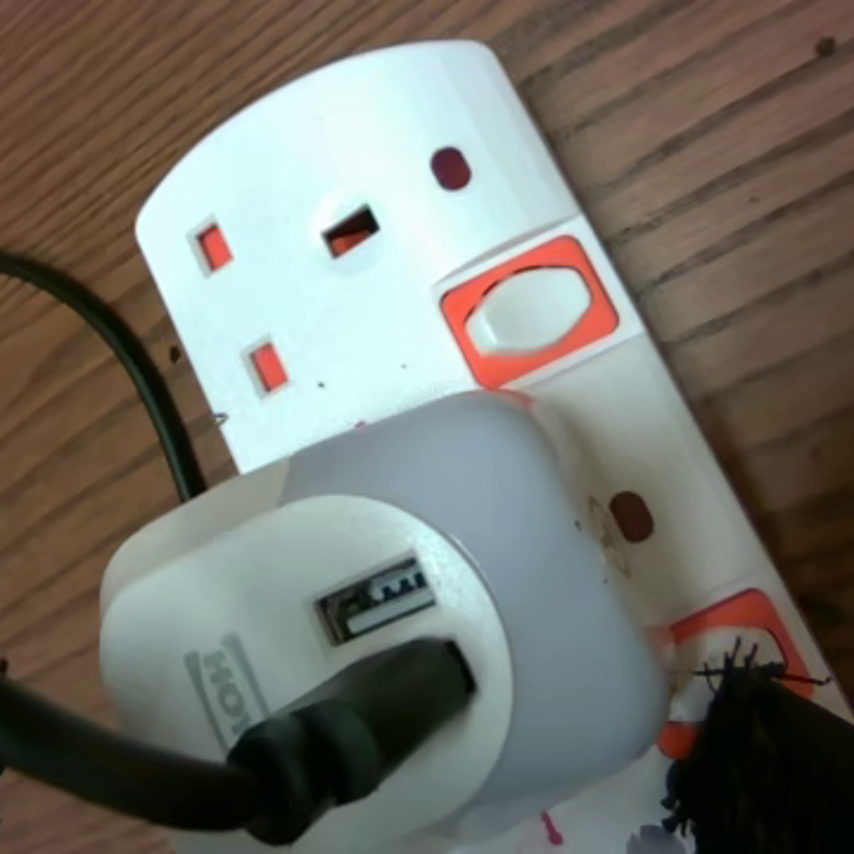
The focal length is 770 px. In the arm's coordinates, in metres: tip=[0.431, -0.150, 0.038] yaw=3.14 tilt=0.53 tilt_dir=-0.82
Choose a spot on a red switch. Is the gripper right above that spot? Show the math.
Red switch: at (717, 646)
Spot straight below the gripper: (458, 605)
Error right in the picture ≈ 0.041 m
Error up in the picture ≈ 0.005 m, ignoring height (the point only appears below the landing spot because of the viewpoint)
Picture right, in the arm's axes = (cos(yaw), sin(yaw)) = (cos(3.14), sin(3.14)) = (-1.000, 0.002)
Picture up, in the arm's axes = (-sin(yaw), cos(yaw)) = (-0.002, -1.000)
Move = error right × picture right + error up × picture up = 0.041 × (-1.000, 0.002) + 0.005 × (-0.002, -1.000) = (-0.041, -0.005) m
New position = tip + move = (0.431, -0.150) + (-0.041, -0.005) = (0.390, -0.155) m
Distance to move = √((-0.041)² + (-0.005)²) = 0.041 m
Lined up (within 0.02 m)? 0.041 ≥ 0.02, so no
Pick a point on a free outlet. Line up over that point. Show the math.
Free outlet: at (316, 271)
Spot straight below the gripper: (458, 605)
Error right in the picture ≈ -0.016 m
Error up in the picture ≈ 0.057 m
Picture right, in the arm's axes = (cos(yaw), sin(yaw)) = (cos(3.14), sin(3.14)) = (-1.000, 0.002)
Picture up, in the arm's axes = (-sin(yaw), cos(yaw)) = (-0.002, -1.000)
Move = error right × picture right + error up × picture up = -0.016 × (-1.000, 0.002) + 0.057 × (-0.002, -1.000) = (0.016, -0.057) m
New position = tip + move = (0.431, -0.150) + (0.016, -0.057) = (0.447, -0.207) m
Distance to move = √(0.016² + (-0.057)²) = 0.059 m
Lined up already (within 0.02 m)? 0.059 ≥ 0.02, so no
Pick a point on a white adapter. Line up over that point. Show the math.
White adapter: at (390, 603)
Spot straight below the gripper: (458, 605)
Error right in the picture ≈ 0.008 m, ignoring height (the point only appears left of the landing spot because of the viewpoint)
Error up in the picture ≈ 0.017 m
Picture right, in the arm's axes = (cos(yaw), sin(yaw)) = (cos(3.14), sin(3.14)) = (-1.000, 0.002)
Picture up, in the arm's axes = (-sin(yaw), cos(yaw)) = (-0.002, -1.000)
Move = error right × picture right + error up × picture up = 0.008 × (-1.000, 0.002) + 0.017 × (-0.002, -1.000) = (-0.008, -0.017) m
New position = tip + move = (0.431, -0.150) + (-0.008, -0.017) = (0.423, -0.167) m
Distance to move = √((-0.008)² + (-0.017)²) = 0.019 m
Lined up already (within 0.02 m)? 0.019 < 0.02, so yes
